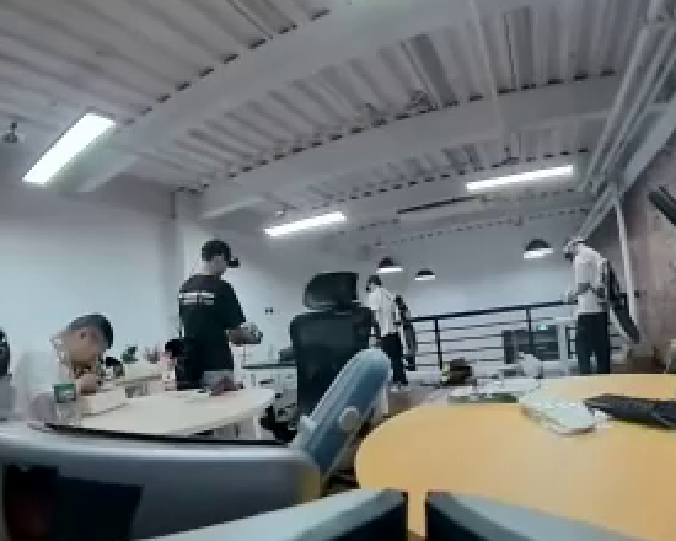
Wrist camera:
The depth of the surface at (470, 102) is 328 centimetres.
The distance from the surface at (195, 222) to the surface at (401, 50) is 347 centimetres.
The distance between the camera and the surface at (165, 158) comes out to 404 centimetres.
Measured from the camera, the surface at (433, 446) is 70 centimetres away.
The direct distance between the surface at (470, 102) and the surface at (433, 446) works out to 343 centimetres.
